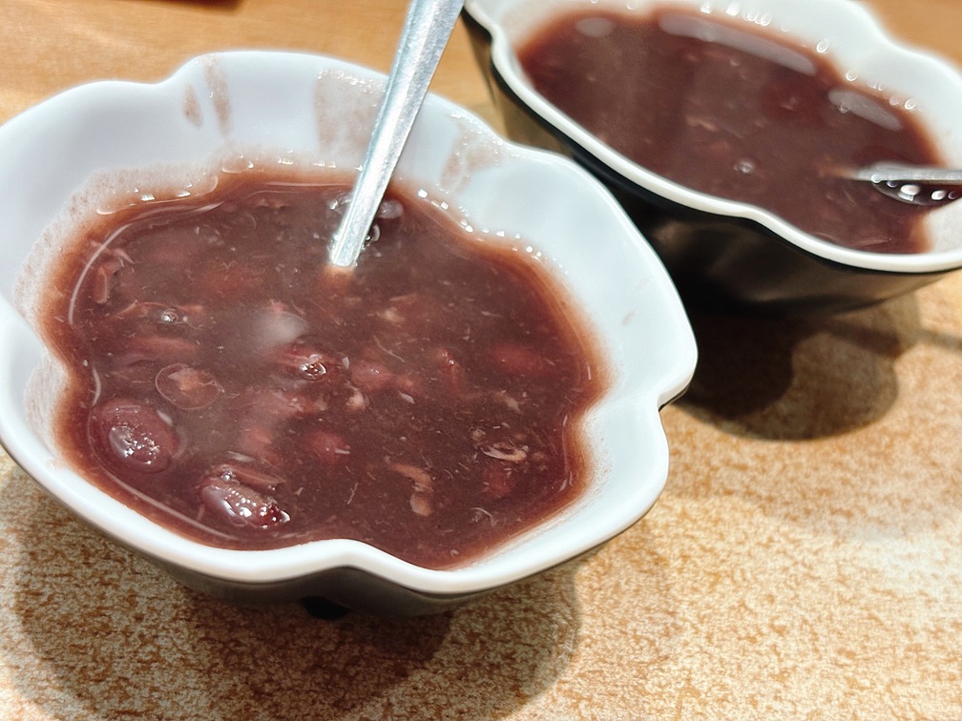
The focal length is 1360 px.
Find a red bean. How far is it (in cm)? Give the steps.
Location: (132, 436)
Edge pixels: (90, 417), (175, 455)
Size in pixels = sqrt((175 - 90)^2 + (455 - 417)^2) = 93 px
Physical size ≈ 1.4 cm
Depth = focal length * physical size / size in pixels = 1360 * 1.4 / 93 = 20.5 cm
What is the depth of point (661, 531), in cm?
25.1
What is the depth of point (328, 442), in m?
0.212
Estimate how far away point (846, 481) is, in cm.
26.9
